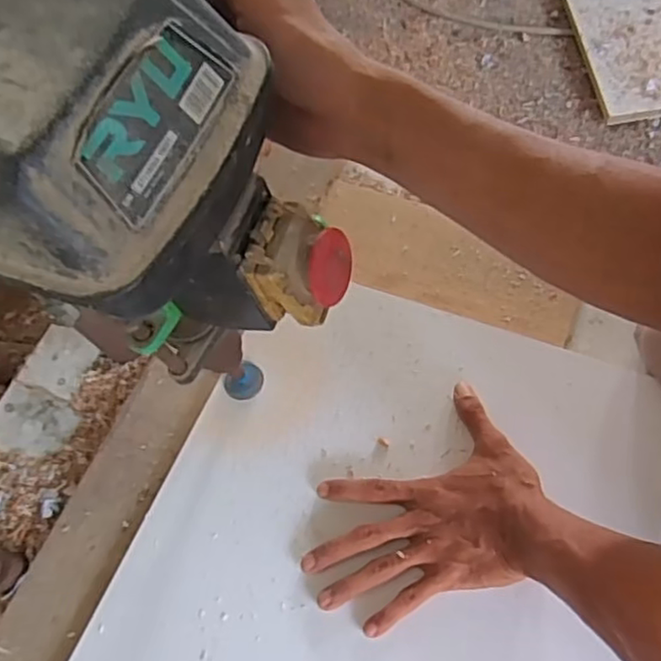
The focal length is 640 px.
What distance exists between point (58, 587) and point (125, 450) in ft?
0.39

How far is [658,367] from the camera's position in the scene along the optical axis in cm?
50.6

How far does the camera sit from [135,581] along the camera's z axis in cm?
52.0

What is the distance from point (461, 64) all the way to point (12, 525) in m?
0.88

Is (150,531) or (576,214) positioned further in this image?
(150,531)

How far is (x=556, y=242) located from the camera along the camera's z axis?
13.68 inches

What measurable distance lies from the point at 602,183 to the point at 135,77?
23.3 centimetres

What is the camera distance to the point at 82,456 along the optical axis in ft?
1.96

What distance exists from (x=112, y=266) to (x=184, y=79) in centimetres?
8.3

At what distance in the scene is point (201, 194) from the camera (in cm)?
28.6

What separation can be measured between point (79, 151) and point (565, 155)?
0.790 ft

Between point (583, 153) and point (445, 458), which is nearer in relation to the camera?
point (583, 153)

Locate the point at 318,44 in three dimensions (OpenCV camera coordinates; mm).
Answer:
(-2, -141, 338)

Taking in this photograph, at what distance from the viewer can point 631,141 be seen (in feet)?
3.02

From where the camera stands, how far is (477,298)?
23.64 inches

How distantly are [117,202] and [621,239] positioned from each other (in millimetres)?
250

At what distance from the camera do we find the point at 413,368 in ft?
1.84

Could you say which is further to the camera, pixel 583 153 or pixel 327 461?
pixel 327 461

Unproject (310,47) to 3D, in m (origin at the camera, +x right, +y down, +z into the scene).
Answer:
(-0.006, -0.140, 0.340)

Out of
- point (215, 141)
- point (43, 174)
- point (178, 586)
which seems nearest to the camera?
point (43, 174)

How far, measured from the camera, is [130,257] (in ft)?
0.90

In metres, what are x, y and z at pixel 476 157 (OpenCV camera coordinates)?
(0.083, -0.094, 0.355)

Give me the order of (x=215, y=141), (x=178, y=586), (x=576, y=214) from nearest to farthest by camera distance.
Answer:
(x=215, y=141), (x=576, y=214), (x=178, y=586)
